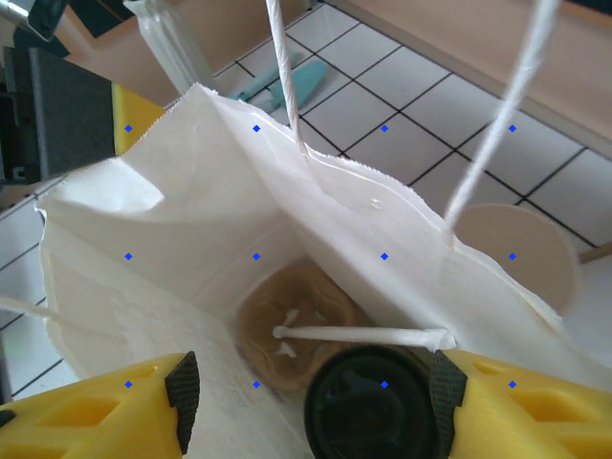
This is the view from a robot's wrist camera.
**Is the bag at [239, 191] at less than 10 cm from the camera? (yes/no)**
No.

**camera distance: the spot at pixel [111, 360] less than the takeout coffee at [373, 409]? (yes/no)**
Yes.

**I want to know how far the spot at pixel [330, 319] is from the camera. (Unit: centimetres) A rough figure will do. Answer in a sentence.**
The range from the camera to the spot at pixel [330, 319] is 37 cm.

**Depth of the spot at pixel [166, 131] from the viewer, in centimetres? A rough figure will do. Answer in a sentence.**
The spot at pixel [166, 131] lies at roughly 20 cm from the camera.

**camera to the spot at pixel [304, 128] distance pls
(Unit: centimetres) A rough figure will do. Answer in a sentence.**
The z-distance from the camera to the spot at pixel [304, 128] is 54 cm.

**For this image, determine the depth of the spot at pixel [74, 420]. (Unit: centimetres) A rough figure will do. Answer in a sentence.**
The spot at pixel [74, 420] is at a depth of 7 cm.

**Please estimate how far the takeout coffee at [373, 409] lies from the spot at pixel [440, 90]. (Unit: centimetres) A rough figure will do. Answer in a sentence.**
The spot at pixel [440, 90] lies at a distance from the takeout coffee at [373, 409] of about 44 cm.

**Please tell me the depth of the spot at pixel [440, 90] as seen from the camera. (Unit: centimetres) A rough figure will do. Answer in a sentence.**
The spot at pixel [440, 90] sits 52 cm from the camera.

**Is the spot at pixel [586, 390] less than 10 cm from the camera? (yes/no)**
Yes.

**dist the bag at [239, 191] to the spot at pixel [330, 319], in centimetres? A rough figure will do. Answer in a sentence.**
The direct distance between the bag at [239, 191] and the spot at pixel [330, 319] works out to 18 cm.

